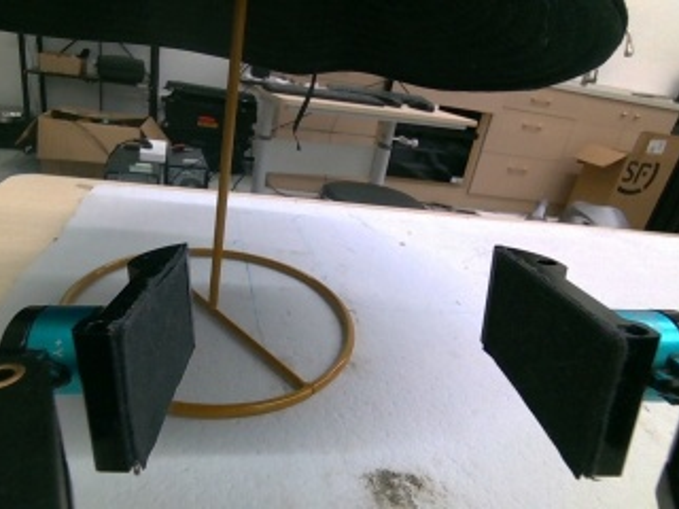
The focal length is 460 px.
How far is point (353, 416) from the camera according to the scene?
202mm

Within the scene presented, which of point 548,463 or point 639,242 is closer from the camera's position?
point 548,463

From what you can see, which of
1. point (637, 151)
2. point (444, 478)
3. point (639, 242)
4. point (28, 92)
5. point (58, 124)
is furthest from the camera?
point (637, 151)

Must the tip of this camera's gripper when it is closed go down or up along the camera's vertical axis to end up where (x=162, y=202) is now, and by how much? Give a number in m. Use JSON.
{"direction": "up", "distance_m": 0.055}

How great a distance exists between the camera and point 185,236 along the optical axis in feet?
1.163

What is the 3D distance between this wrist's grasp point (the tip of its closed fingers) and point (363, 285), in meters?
0.217

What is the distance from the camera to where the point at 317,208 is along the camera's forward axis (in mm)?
473

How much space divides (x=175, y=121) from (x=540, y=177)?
2380mm

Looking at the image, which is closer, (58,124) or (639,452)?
(639,452)

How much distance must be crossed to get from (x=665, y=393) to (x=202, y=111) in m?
2.701

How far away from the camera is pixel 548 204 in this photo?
10.846 feet

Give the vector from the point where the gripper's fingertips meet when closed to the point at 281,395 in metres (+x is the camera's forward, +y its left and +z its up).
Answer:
(0.092, 0.026, -0.057)

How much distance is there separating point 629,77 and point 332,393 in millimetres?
3960

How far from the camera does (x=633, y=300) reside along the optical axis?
39.4 cm

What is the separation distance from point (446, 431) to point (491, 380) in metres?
0.056

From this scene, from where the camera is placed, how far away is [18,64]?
2.556 meters

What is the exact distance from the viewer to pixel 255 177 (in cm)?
196.6

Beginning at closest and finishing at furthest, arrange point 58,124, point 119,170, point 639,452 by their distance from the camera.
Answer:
point 639,452, point 119,170, point 58,124

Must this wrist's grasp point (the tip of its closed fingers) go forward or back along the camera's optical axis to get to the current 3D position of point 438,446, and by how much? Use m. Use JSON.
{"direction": "forward", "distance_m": 0.084}

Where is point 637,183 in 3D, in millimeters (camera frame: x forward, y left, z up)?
(3083, -1867, 449)

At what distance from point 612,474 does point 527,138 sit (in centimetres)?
330.6

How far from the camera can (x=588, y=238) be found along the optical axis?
1.757ft

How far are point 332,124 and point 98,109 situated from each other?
1545 mm

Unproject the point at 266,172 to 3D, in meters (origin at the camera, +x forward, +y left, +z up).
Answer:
(1.993, 0.325, 0.358)

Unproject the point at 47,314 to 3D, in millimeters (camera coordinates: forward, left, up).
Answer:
(74, 50, -11)

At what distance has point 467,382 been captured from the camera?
9.60 inches
